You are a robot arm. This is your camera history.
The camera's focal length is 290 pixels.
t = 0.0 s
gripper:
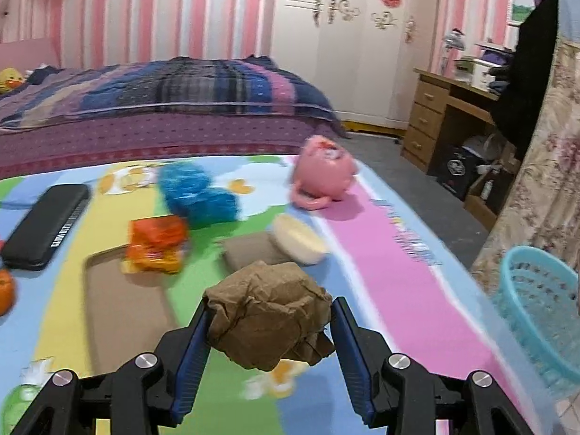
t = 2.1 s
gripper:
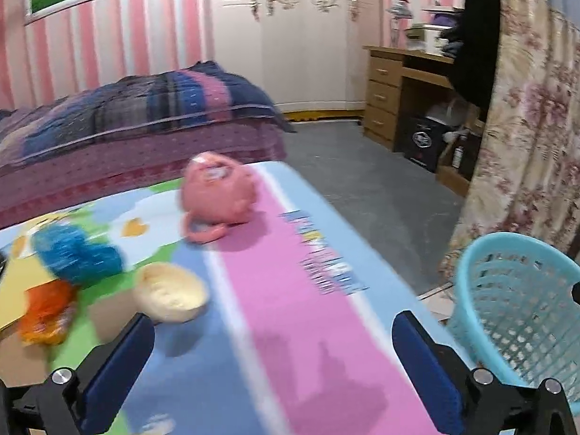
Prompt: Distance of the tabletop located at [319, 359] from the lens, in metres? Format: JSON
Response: {"value_m": 0.202}

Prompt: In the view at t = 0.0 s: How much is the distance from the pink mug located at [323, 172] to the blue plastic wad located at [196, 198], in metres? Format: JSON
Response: {"value_m": 0.163}

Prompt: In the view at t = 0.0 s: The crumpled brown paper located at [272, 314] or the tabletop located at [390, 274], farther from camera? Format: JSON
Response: {"value": "tabletop"}

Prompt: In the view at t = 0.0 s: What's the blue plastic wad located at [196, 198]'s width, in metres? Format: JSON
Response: {"value_m": 0.053}

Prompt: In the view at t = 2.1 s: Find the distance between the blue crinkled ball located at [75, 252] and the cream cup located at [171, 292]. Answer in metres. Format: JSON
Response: {"value_m": 0.110}

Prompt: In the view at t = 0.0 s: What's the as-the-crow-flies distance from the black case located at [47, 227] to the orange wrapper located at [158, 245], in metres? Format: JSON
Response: {"value_m": 0.157}

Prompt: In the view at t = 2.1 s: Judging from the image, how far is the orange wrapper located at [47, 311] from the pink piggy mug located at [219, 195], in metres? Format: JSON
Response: {"value_m": 0.214}

